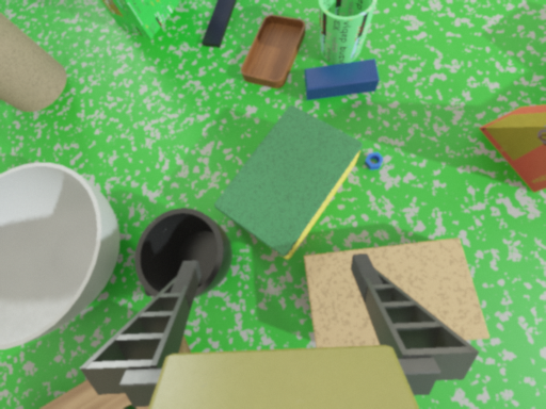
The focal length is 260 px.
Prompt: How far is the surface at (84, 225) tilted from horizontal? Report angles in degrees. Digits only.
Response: 6

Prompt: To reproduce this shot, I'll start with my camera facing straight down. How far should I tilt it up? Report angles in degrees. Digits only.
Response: 17

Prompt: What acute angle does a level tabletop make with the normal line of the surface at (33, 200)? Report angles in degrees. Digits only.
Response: 29

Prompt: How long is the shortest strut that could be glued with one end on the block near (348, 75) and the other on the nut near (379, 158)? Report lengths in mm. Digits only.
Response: 65

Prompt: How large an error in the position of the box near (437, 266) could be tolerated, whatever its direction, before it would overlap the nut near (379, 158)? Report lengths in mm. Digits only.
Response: 68

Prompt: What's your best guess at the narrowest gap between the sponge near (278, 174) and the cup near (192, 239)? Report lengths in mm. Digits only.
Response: 8

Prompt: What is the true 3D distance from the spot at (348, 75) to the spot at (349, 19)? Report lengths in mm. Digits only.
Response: 41

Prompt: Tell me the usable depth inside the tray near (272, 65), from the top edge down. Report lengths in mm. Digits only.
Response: 8

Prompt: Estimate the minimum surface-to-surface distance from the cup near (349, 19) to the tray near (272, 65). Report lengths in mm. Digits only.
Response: 20

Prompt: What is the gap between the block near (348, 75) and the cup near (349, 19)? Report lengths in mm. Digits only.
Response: 11

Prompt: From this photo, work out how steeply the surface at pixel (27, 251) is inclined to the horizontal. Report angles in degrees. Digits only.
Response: 42

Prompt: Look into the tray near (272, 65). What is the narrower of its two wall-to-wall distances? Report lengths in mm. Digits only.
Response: 42

